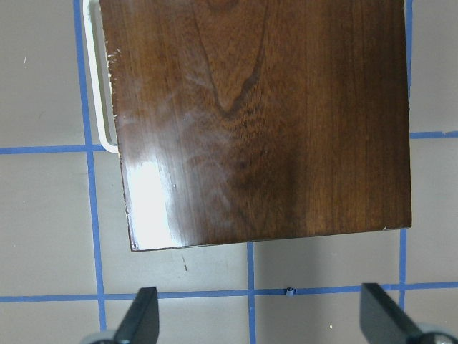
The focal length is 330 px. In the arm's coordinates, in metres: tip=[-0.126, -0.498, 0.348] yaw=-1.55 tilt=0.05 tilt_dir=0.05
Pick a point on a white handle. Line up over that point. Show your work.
White handle: at (96, 85)
Going straight down, the gripper lands at: (246, 226)
Gap right in the image ≈ -0.150 m
Gap up in the image ≈ 0.140 m
Image right, in the arm's axes = (cos(yaw), sin(yaw)) = (cos(-1.55), sin(-1.55)) = (0.021, -1.000)
Image up, in the arm's axes = (-sin(yaw), cos(yaw)) = (1.000, 0.021)
Move = gap right × image right + gap up × image up = -0.150 × (0.021, -1.000) + 0.140 × (1.000, 0.021) = (0.137, 0.153) m
New position = tip + move = (-0.126, -0.498) + (0.137, 0.153) = (0.011, -0.345) m
Distance to move = √(0.137² + 0.153²) = 0.205 m
Already lined up (within 0.02 m)? 0.205 ≥ 0.02, so no
